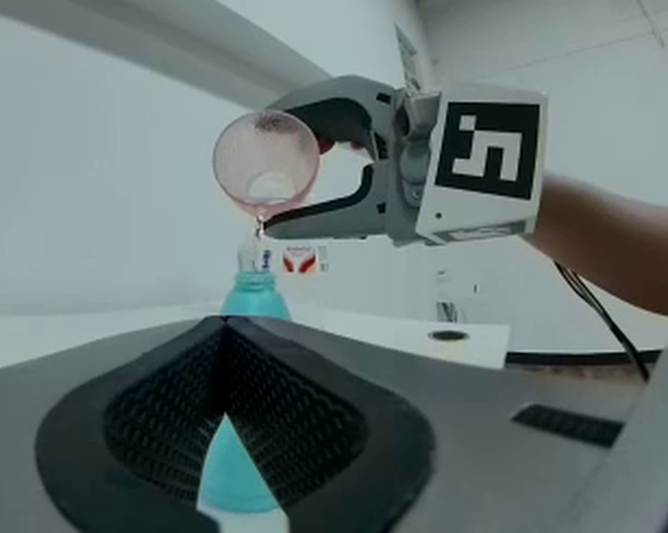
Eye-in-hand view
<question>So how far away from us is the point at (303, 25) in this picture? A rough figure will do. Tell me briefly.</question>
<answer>Looks like 90 cm.</answer>
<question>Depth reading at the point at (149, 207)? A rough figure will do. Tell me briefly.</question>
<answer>Approximately 66 cm.</answer>
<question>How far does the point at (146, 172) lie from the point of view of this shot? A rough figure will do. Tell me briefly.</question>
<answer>About 64 cm from the camera.</answer>
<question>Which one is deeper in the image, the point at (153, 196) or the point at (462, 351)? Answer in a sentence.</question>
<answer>The point at (153, 196), it's more distant.</answer>
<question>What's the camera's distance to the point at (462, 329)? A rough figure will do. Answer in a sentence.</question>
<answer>It's about 63 cm away.</answer>
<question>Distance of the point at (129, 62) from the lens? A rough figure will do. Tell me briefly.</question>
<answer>Looks like 55 cm.</answer>
